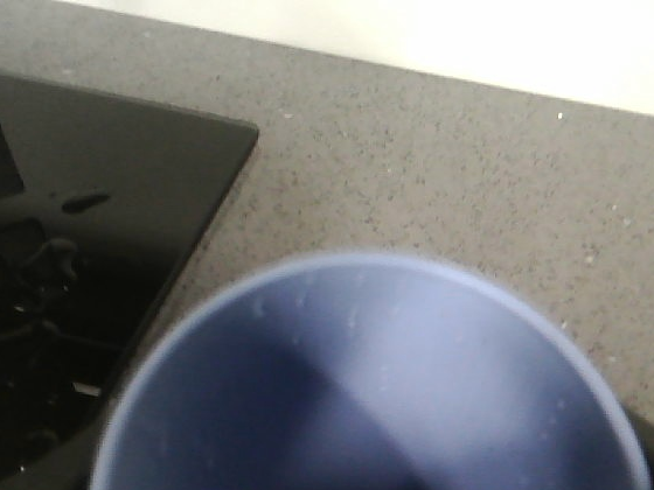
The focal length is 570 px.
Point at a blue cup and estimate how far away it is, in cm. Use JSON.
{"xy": [357, 407], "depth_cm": 12.8}
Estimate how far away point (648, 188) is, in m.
0.334
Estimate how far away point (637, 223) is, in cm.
31.3
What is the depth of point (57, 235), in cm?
25.3
